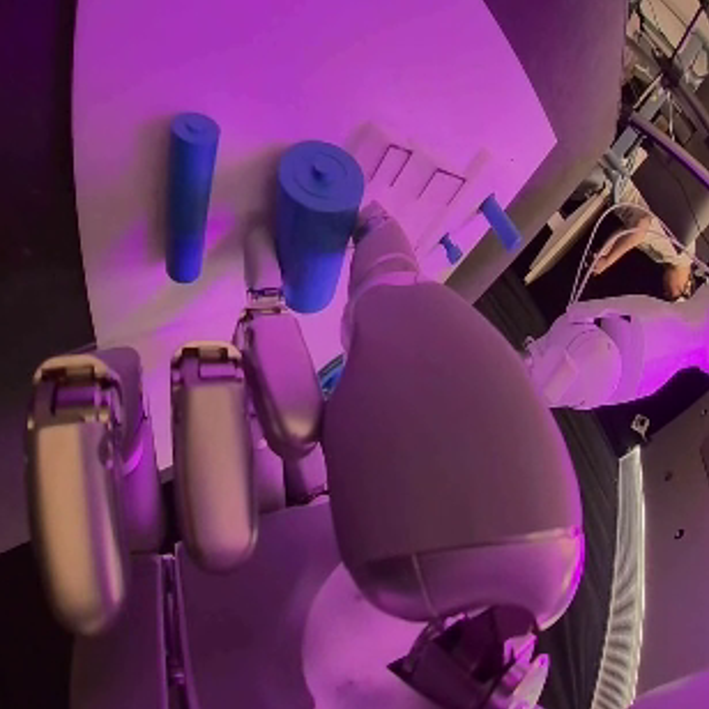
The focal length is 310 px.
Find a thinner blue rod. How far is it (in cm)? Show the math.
Position in the image: (194, 194)
Edge pixels: (186, 282), (194, 114)
Span in the image = sqrt((194 - 186)**2 + (282 - 114)**2) = 168 px
True span ~ 4.8 cm
Depth = focal length * true span / span in the image = 310 * 4.8 / 168 = 8.9 cm
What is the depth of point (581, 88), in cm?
21.9
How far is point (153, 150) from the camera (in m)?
0.080
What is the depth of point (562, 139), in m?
0.287
